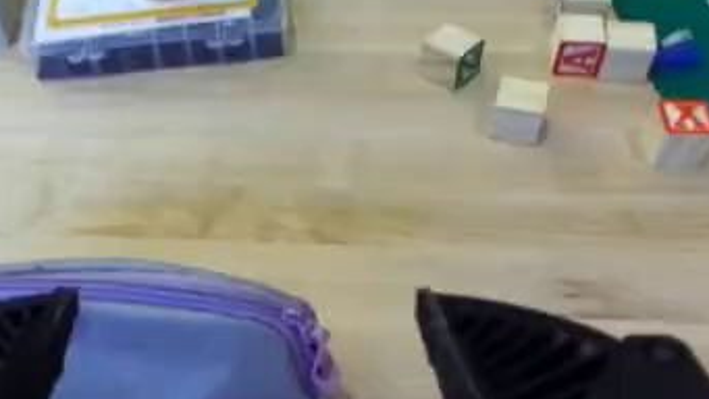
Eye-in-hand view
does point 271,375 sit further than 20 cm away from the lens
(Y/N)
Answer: Y
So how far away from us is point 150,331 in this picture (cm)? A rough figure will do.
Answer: 32 cm
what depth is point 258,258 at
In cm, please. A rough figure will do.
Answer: 45 cm
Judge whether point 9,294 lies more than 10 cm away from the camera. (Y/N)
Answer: Y
